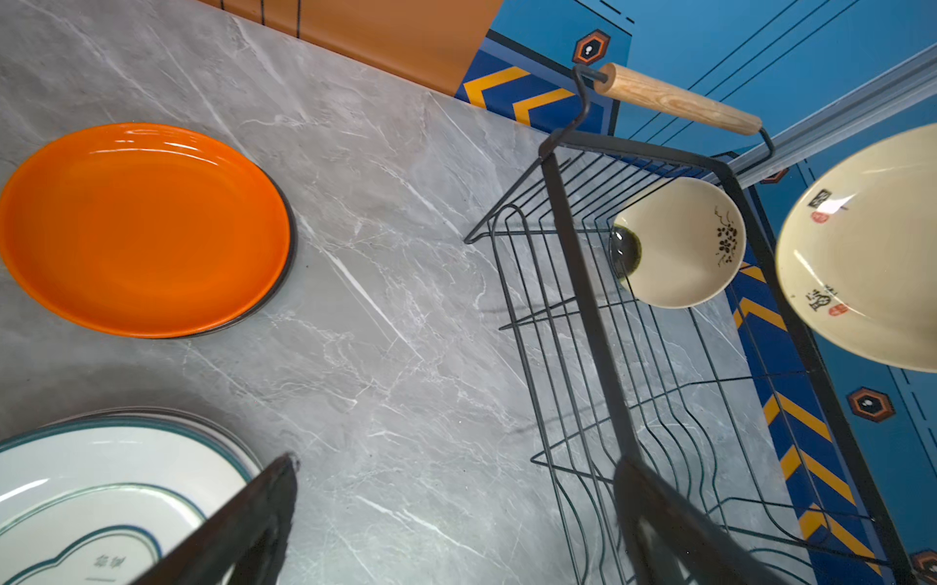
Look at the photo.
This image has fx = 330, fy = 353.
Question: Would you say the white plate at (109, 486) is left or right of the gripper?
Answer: left

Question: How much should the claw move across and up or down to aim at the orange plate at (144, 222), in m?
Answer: left 0.226 m and up 0.019 m

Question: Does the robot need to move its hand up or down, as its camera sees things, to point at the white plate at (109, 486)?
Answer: down

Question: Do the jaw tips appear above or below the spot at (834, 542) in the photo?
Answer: above

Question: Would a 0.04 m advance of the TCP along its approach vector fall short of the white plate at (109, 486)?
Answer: yes

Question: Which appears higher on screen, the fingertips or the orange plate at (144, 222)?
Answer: the orange plate at (144, 222)

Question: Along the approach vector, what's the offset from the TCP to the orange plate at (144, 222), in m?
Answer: 0.176 m

